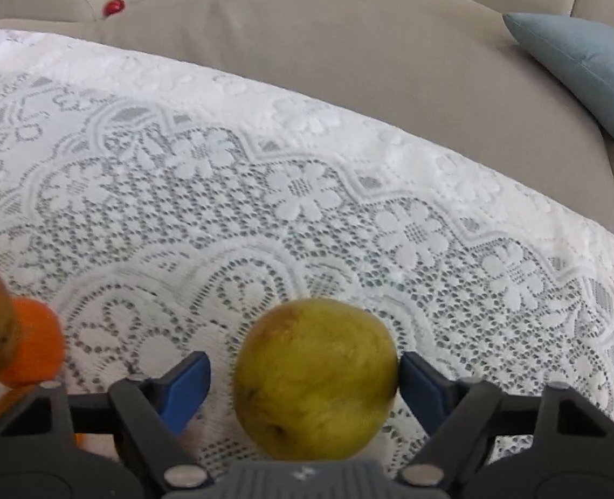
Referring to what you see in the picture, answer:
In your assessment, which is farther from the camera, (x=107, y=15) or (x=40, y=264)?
(x=107, y=15)

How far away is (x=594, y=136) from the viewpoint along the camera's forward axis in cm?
41.7

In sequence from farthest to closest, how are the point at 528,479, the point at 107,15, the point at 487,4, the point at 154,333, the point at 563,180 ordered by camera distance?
the point at 487,4 → the point at 107,15 → the point at 563,180 → the point at 154,333 → the point at 528,479

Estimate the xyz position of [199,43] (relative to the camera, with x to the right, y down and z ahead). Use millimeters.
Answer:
(-120, -231, 400)

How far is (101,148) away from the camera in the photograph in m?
0.265

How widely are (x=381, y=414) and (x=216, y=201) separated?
16.9 cm

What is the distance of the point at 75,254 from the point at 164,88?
183mm

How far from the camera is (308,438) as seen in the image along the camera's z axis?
0.112m

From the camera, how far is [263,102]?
32.2 cm

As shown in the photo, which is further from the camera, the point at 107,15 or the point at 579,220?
the point at 107,15

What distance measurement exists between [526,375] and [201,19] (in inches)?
19.53

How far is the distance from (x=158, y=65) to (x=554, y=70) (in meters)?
0.498

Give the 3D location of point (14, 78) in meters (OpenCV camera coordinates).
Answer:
(-0.315, -0.189, 0.323)

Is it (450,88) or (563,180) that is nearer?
(563,180)

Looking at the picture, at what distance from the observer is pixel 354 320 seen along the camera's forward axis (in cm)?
12.6

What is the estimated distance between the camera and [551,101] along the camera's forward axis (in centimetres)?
42.3

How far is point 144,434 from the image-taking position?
0.068 metres

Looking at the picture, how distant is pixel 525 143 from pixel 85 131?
1.335ft

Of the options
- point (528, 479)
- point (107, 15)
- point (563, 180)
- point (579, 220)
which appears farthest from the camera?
point (107, 15)

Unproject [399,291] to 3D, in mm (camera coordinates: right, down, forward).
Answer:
(52, 24, 222)

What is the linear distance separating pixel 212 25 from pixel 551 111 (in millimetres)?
422

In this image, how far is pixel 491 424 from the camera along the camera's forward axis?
0.253ft

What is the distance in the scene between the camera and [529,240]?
0.266 m
